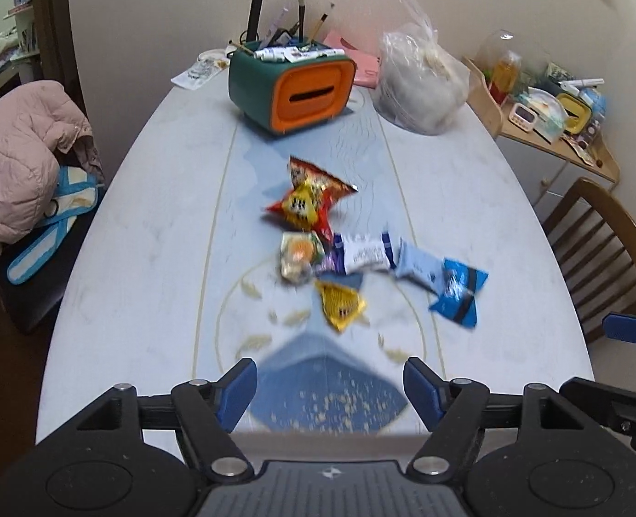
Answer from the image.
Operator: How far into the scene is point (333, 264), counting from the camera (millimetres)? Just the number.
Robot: 441
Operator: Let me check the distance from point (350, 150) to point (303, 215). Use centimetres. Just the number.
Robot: 23.4
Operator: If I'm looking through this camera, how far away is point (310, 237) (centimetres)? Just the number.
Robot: 43.3
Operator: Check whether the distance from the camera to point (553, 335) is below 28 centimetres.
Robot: no
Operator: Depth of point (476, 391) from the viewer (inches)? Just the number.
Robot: 3.6
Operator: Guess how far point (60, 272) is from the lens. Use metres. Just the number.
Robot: 0.681
